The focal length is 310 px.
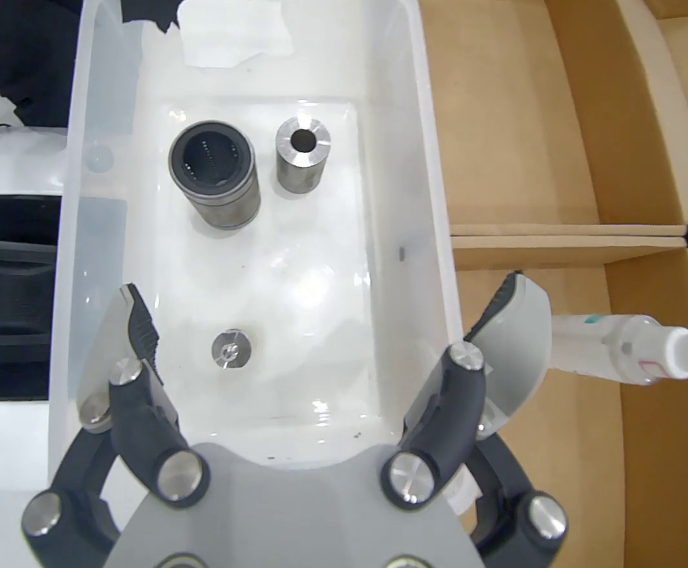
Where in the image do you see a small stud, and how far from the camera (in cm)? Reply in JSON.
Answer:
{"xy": [233, 350], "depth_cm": 19.4}

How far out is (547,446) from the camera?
26.5 centimetres

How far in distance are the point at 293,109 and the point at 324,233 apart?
0.115m

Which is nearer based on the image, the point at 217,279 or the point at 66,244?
the point at 66,244

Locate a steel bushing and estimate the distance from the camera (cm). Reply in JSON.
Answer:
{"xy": [301, 159], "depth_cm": 20.0}

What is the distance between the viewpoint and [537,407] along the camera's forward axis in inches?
10.48

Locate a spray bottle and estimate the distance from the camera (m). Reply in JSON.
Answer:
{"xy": [618, 346], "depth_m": 0.178}

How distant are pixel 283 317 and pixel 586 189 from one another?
30.5cm

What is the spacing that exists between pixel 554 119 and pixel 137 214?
0.388 meters

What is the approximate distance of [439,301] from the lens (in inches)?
6.48

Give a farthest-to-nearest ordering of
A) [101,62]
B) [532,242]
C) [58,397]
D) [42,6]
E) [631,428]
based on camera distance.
[42,6] → [631,428] → [532,242] → [101,62] → [58,397]

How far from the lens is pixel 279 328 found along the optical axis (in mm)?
237

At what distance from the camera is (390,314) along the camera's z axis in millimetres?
234

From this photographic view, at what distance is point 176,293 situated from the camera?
223mm

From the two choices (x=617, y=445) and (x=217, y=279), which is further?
(x=617, y=445)

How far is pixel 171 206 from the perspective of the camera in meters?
0.228

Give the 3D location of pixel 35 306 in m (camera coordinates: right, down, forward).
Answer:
(-0.521, 0.042, 0.451)

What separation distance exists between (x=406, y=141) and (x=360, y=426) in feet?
0.673

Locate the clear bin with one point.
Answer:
(99,128)

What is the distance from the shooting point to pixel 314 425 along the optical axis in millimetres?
236

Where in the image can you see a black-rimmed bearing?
(215, 182)

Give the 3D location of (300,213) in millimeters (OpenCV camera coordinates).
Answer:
(-38, -58, 248)
